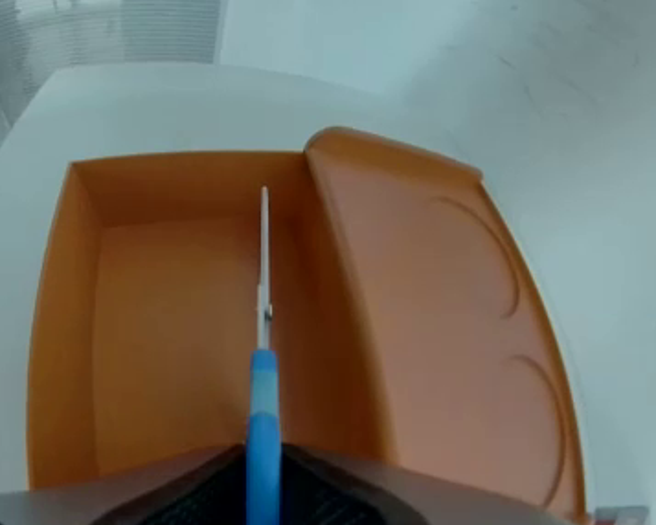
Checking: how far is the orange container at (67, 327) from my camera right now?
Answer: 87 millimeters
Camera distance of the spot at (419, 103)?
Answer: 532 millimeters
Please give distance of the orange container at (67, 327) from the spot at (322, 349).
Answer: 134 millimeters
How far does the spot at (372, 358) lie from the point of view of this shot?
Answer: 100 millimeters
